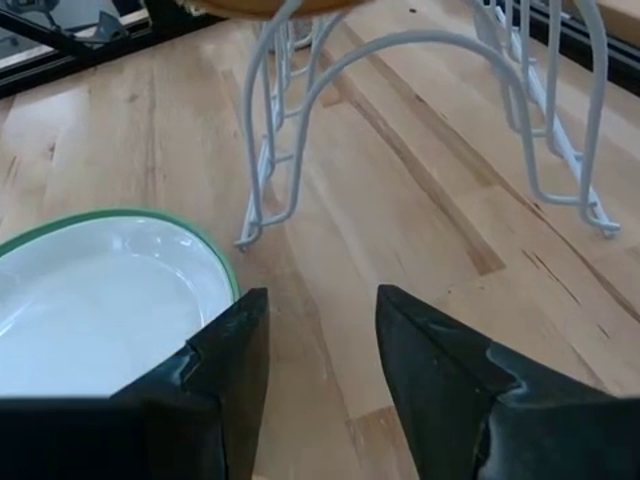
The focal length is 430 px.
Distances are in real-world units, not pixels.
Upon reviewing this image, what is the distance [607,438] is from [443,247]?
10.40 inches

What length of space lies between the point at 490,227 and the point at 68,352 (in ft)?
0.95

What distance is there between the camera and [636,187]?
1.014ft

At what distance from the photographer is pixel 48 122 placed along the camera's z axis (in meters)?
0.54

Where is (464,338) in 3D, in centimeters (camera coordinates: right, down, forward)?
(2.5, 1.7, 7.8)

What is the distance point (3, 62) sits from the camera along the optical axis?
696 millimetres

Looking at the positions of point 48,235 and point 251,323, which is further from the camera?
point 48,235

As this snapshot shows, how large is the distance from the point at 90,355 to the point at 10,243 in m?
0.11

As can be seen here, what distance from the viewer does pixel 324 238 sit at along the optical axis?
323 mm

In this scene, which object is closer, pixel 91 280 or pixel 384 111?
pixel 91 280

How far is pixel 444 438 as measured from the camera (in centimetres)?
7.3

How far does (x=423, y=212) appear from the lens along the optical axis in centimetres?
32.4

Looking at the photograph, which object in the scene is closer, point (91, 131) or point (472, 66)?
point (472, 66)

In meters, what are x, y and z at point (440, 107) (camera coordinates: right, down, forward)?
(0.109, -0.122, 0.406)

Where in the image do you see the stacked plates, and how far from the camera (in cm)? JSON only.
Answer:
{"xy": [40, 320], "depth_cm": 28.0}

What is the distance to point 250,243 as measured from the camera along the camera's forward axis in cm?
32.8

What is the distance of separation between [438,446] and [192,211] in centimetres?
32.6

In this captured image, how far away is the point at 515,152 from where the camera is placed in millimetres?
349
